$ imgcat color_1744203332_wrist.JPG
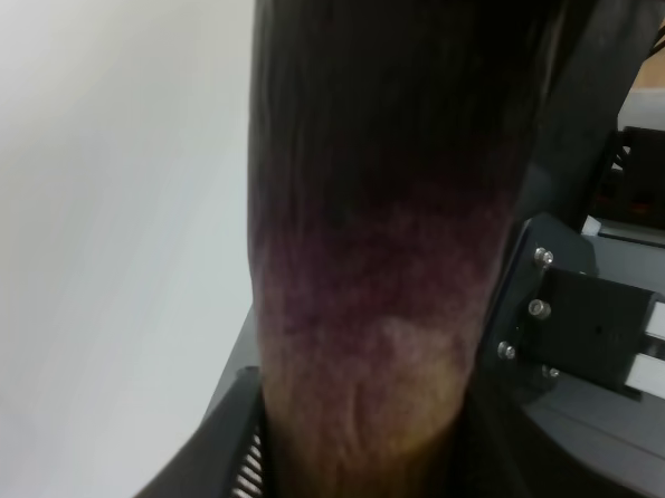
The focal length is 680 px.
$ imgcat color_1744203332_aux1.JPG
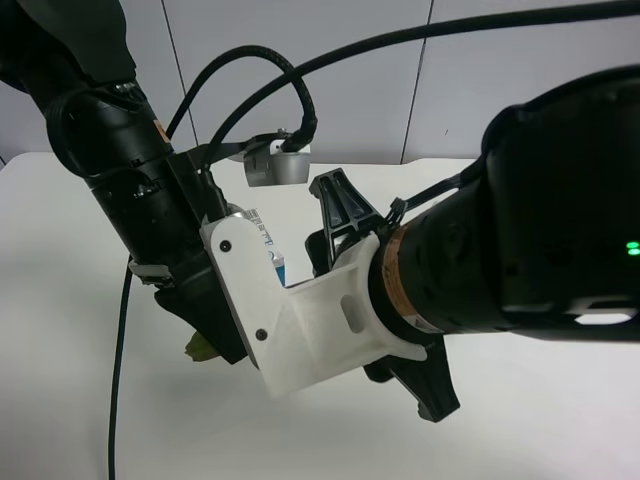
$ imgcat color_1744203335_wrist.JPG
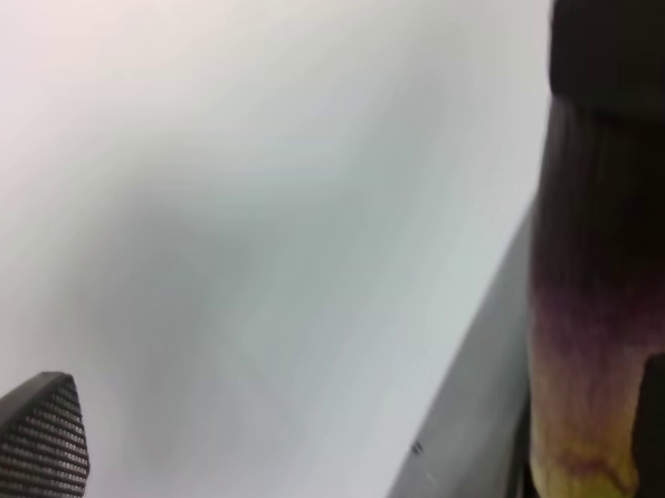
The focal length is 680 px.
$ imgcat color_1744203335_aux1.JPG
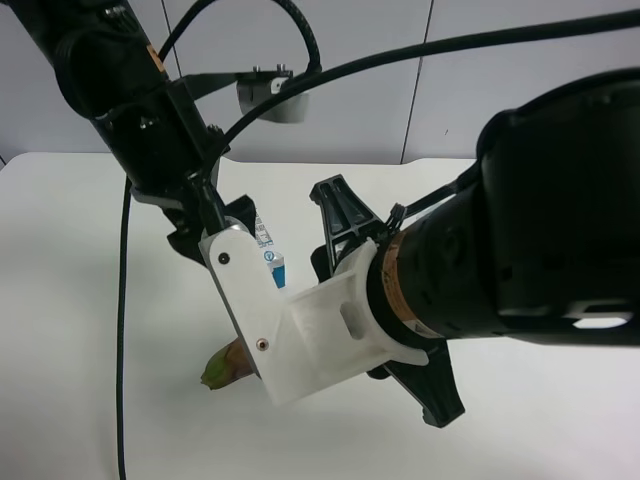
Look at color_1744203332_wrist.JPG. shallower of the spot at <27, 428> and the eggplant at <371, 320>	The eggplant at <371, 320>.
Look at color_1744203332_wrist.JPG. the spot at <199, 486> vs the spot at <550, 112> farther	The spot at <550, 112>.
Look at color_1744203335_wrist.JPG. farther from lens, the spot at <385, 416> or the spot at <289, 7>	The spot at <385, 416>.
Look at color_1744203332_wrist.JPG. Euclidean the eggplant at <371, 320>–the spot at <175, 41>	21.6 centimetres.
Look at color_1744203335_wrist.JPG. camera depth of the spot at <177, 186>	28.4 centimetres.
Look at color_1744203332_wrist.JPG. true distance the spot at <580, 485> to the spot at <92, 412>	23.4 centimetres.
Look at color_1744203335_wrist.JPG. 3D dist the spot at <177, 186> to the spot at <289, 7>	9.0 centimetres.
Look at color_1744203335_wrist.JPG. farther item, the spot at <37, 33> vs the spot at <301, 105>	The spot at <301, 105>.
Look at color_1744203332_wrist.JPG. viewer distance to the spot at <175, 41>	27.1 centimetres.
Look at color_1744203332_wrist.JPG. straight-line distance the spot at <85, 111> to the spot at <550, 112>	24.3 centimetres.
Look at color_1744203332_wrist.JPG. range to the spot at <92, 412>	27.3 centimetres.
